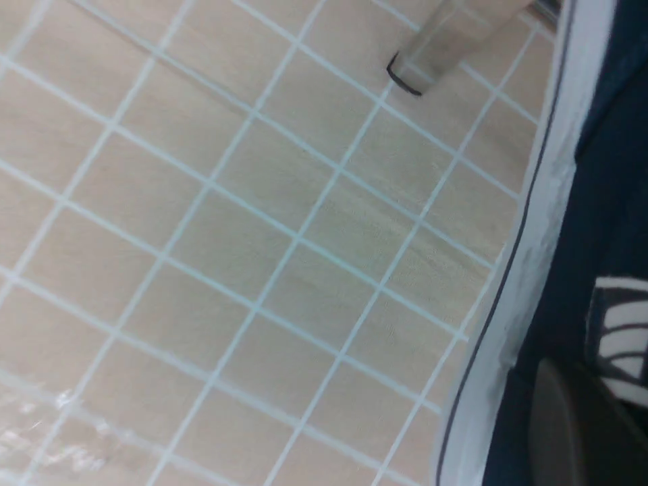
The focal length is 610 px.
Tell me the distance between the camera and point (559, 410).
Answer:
~0.097 m
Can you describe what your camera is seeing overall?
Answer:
I see a beige surface crossed by a grid of pale lines, with a shiny reflection in the lower left. On the right is dark navy material with a pale border and some white stripes, and a shiny post-like object with a dark rim at its end comes in from the top. A dark, blurry shape, probably part of my gripper, is at the lower right.
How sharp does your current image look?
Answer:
Somewhat soft and blurry
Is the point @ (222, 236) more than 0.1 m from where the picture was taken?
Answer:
Yes
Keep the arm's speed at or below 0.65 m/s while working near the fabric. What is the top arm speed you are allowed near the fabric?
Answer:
My top allowed arm speed near the fabric is 0.65 m/s.
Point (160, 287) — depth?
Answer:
~0.280 m
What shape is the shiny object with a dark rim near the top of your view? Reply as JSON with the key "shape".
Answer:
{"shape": "cylindrical"}
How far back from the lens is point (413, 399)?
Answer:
~0.304 m
